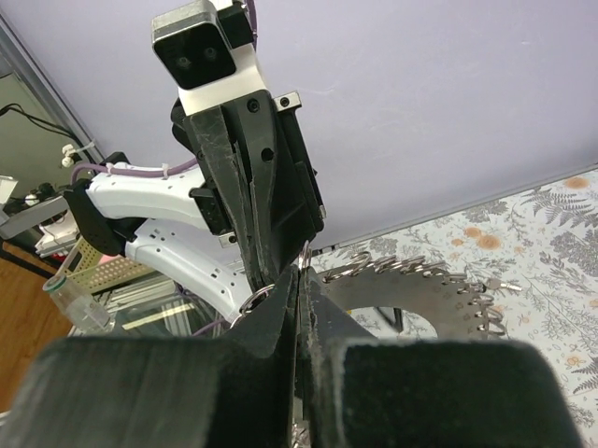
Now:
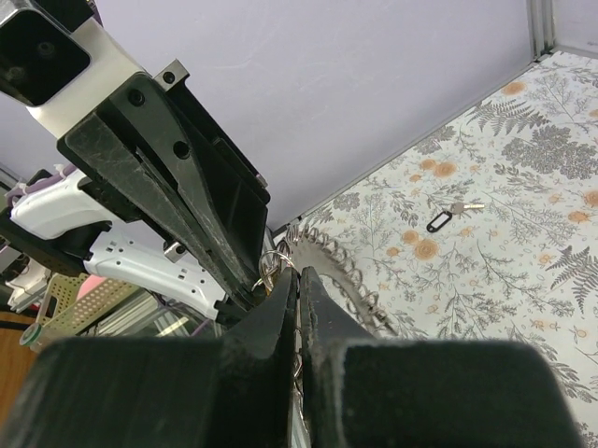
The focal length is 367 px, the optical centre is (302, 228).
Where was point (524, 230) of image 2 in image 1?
[557, 325]
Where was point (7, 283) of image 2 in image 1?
[40, 227]
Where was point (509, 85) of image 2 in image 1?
[572, 179]
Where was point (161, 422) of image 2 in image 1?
on the gripper
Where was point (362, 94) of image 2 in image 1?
[426, 149]
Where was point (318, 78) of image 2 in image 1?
[390, 123]
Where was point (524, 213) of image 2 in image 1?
[561, 308]
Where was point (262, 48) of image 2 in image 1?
[347, 82]
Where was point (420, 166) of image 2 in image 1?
[465, 232]
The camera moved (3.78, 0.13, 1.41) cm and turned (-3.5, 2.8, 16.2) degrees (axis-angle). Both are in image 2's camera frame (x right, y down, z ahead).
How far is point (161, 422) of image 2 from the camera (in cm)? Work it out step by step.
Match in image 1: it moves with the camera, so can't triangulate
Depth by eye ≈ 3.0 cm
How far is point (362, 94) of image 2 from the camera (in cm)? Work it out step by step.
Match in image 1: (426, 149)
Lens distortion: small
With the camera's turn undone = (426, 149) rotated by (3.5, -2.8, -16.2) degrees = (379, 97)
Shift in x = 379 - 362 = 17 px
Pixels from centre = 379 - 302 = 77 px
Depth = (focal length × move right - pixels from centre × move ahead) / shift = (367 × 3.78 - 77 × 1.41) / 17 = (1387.26 - 108.57) / 17 = 1278.69 / 17 = 75.2 cm
